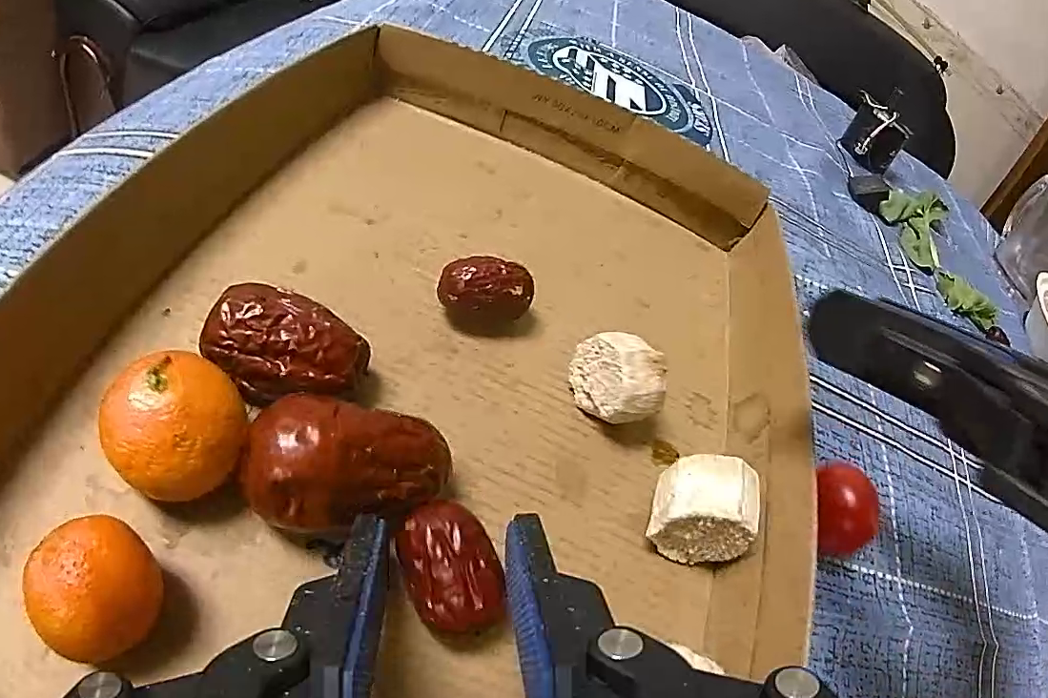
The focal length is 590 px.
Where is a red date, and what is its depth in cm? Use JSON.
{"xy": [451, 568], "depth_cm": 11.9}
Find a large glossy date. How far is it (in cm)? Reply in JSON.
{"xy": [348, 461], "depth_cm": 11.9}
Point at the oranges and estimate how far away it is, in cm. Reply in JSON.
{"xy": [173, 423], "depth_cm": 11.3}
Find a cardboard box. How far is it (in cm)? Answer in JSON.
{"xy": [71, 308], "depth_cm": 13.4}
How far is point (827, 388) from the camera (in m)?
0.22
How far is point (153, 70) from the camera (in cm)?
93.8
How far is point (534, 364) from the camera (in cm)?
18.2
